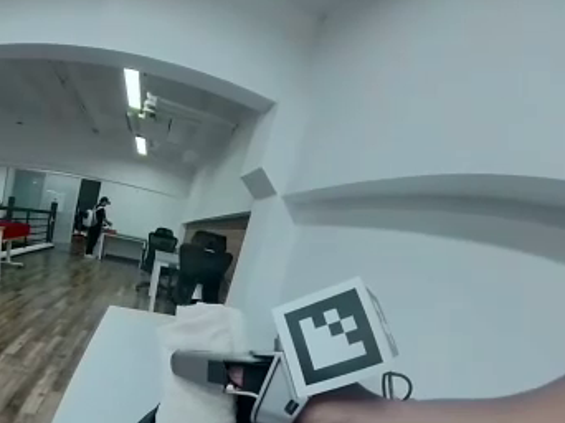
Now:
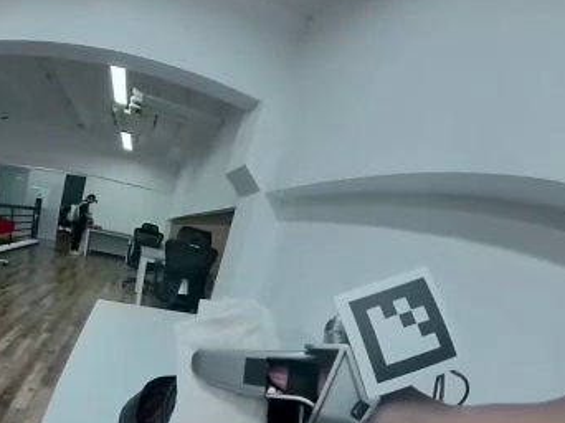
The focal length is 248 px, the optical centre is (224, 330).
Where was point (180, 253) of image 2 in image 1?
[194, 257]
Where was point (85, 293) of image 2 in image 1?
[98, 297]
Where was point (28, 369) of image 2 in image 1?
[40, 373]
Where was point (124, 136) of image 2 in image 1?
[139, 140]
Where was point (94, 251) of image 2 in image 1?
[109, 255]
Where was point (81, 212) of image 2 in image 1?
[98, 217]
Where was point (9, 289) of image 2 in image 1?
[23, 292]
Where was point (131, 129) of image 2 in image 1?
[145, 134]
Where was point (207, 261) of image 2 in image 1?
[221, 266]
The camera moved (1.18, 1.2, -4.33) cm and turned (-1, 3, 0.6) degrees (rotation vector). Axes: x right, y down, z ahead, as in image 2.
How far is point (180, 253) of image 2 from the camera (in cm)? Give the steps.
Match in image 1: (194, 257)
Lens distortion: small
With the camera's turn undone = (194, 257) rotated by (1, -3, -0.6) degrees = (180, 252)
Shift in y = 252 - 253 = -1 px, too small to triangulate
Depth by eye: about 228.6 cm
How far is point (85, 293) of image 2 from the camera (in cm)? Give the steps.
Match in image 1: (98, 297)
Lens distortion: too large to triangulate
Depth by eye: about 316.9 cm
